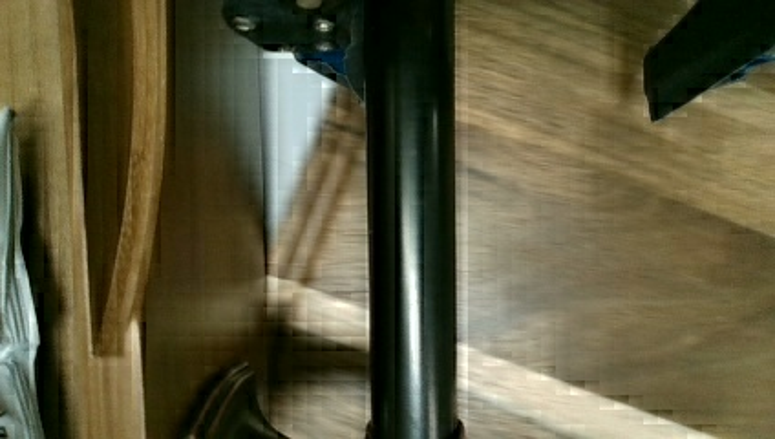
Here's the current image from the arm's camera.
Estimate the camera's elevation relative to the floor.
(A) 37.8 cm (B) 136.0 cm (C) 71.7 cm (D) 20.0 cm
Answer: D
